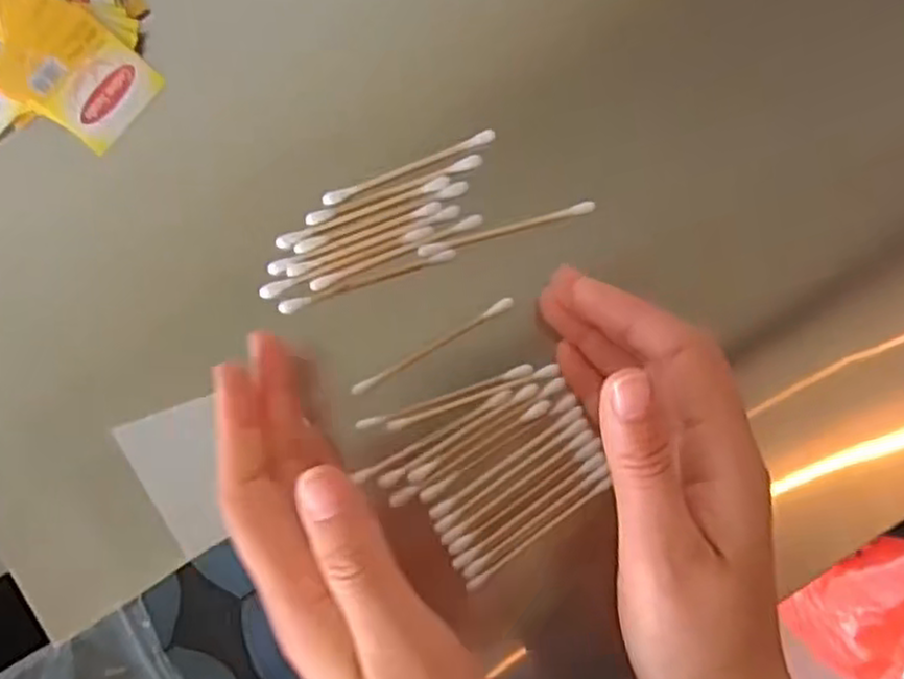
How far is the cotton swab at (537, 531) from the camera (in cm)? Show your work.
Opposite edges: (463, 579), (606, 473)
True size ≈ 6.8 cm
Size in pixels = √((606 − 463)² + (579 − 473)²) = 178 px
Focal length ≈ 770 px
Distance = focal length × true size / size in pixels = 770 × 6.8 / 178 = 29.4 cm
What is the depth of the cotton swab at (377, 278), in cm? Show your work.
Opposite edges: (278, 310), (455, 252)
True size ≈ 7.2 cm
Size in pixels = √((455 − 278)² + (310 − 252)²) = 186 px
Distance = focal length × true size / size in pixels = 770 × 7.2 / 186 = 29.8 cm
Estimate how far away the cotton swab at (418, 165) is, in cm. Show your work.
Opposite edges: (322, 202), (495, 134)
True size ≈ 7.2 cm
Size in pixels = √((495 − 322)² + (202 − 134)²) = 186 px
Distance = focal length × true size / size in pixels = 770 × 7.2 / 186 = 29.8 cm
